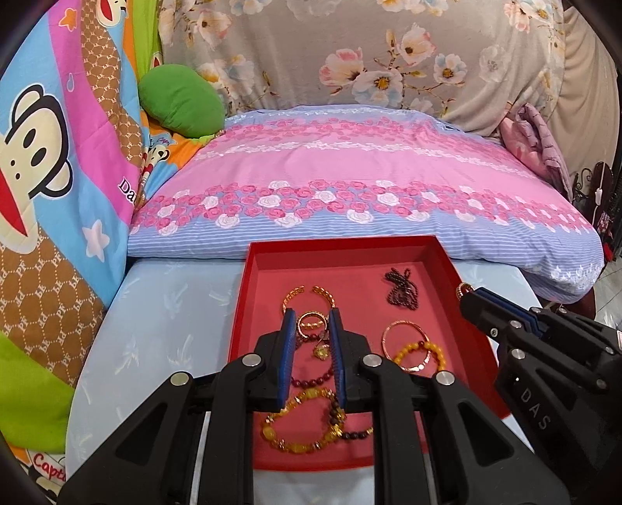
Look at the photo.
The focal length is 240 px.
I'd like the distance from the camera to the surface at (331, 132). Report lengths in millimeters. Tell me briefly.
The camera is 652 millimeters from the surface at (331, 132).
Given 130 millimeters, is the surface at (315, 249) nearer the camera than that? True or false?
false
Can you tell me which is farther away, the surface at (192, 273) or the surface at (296, 389)? Tell me briefly.
I think the surface at (192, 273).
Does the surface at (468, 343) appear closer to the camera than the surface at (140, 144) in this picture? True or false?
true
What's the distance to the surface at (409, 172) from the camera position, in millimeters? Tell me briefly.
The depth is 464 millimeters.
Estimate, in the real 3D scene, the distance from the surface at (296, 389) to the surface at (468, 343). Report lengths in millimeters. Tell me briefly.
~186 millimeters
